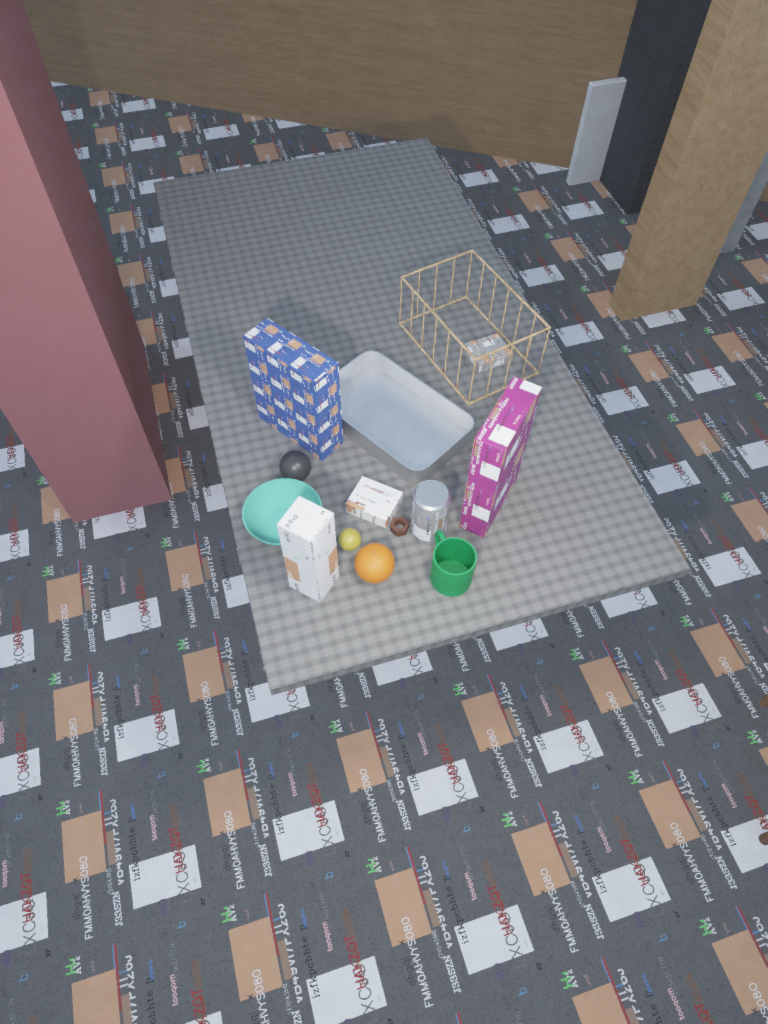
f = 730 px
[request] I wonder if the ball located at <349, 539> is further away from the camera than the tray located at <400, 418>.
[reply] No
[request] depth from camera for the nut located at <399, 522>
(in centimeters) Number only.
[reply] 139
[request] I'm checking: the box located at <374, 502> further than 70 cm from the camera?
[reply] Yes
[request] Checking: how far is the spot at <498, 79> from my camera right now, in centimeters? Number only.
[reply] 335
[request] Which is the closer of the two, the spot at <496, 1006> or the spot at <677, 137>?
[reply] spot at <496, 1006>
[request] In terms of depth, which comes first from the camera: the spot at <383, 575> or the spot at <491, 346>?
[reply] spot at <383, 575>
[request] How far from the camera would you say the spot at <32, 851> is, in centimeters? Number only.
[reply] 188
